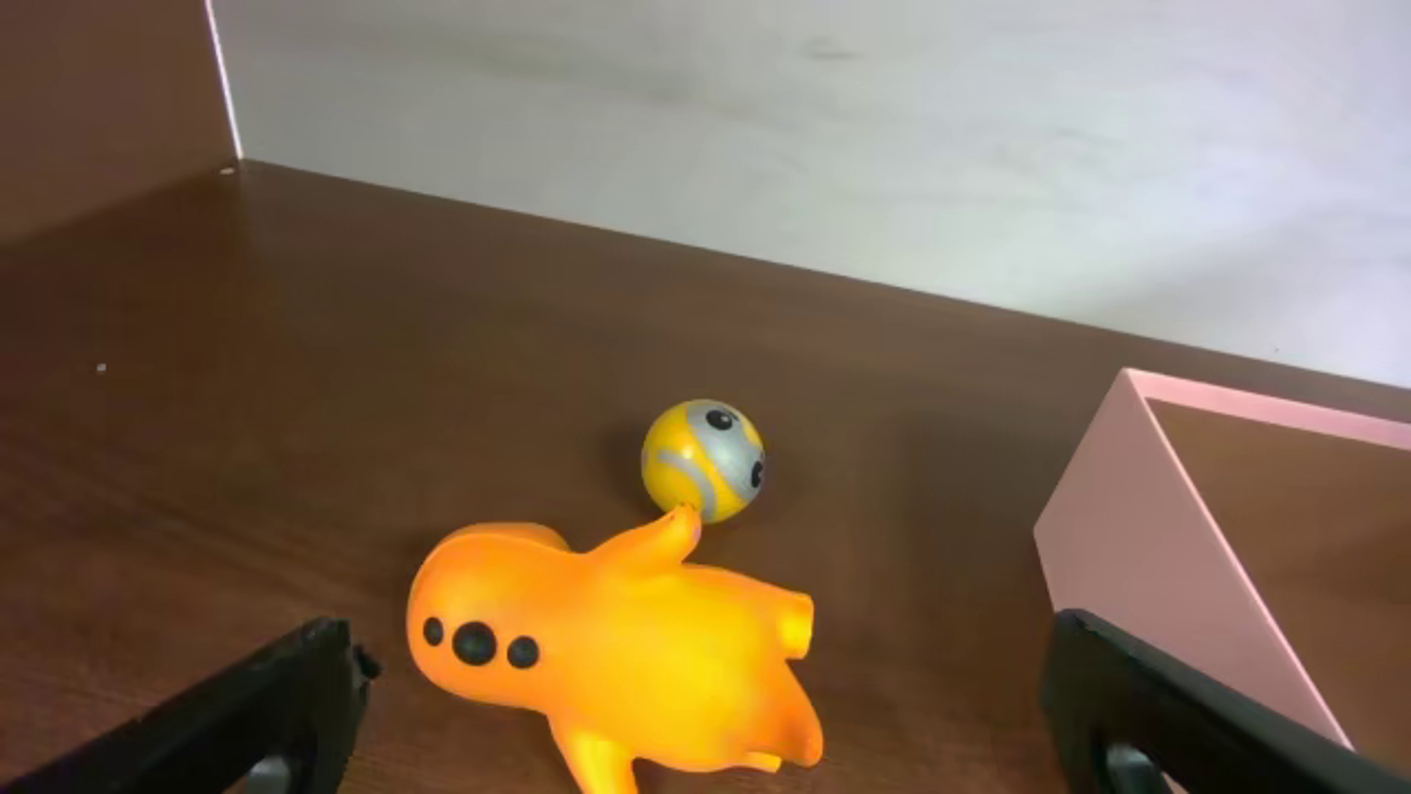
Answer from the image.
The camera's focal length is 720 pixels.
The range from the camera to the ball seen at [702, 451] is 12.1 inches.
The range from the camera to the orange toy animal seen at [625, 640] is 8.4 inches.
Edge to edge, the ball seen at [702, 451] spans 2.1 inches.
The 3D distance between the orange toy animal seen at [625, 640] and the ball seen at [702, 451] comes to 4.2 inches.
